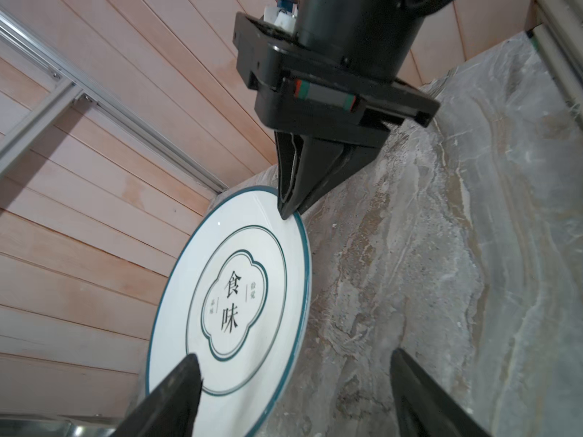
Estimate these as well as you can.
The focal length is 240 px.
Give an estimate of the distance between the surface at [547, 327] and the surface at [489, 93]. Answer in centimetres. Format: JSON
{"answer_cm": 24.3}
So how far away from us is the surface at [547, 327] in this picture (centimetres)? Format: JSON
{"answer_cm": 16.4}
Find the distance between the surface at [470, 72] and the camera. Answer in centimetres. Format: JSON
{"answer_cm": 31.5}
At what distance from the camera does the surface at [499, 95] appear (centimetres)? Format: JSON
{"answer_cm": 27.4}
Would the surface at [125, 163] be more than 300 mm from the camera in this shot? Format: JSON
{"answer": true}
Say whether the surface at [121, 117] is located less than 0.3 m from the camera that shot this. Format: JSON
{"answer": false}
